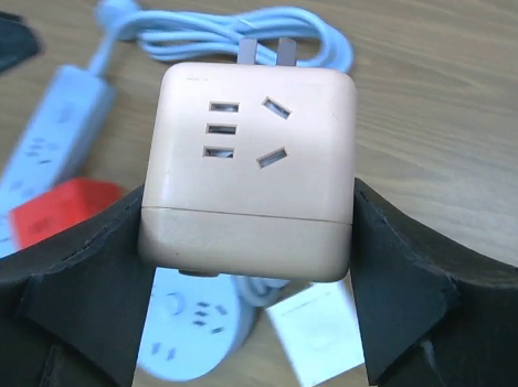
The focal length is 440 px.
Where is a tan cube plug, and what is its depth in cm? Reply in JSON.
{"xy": [250, 176], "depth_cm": 11.6}
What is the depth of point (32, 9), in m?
0.420
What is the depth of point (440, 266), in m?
0.075
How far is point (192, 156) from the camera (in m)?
0.118
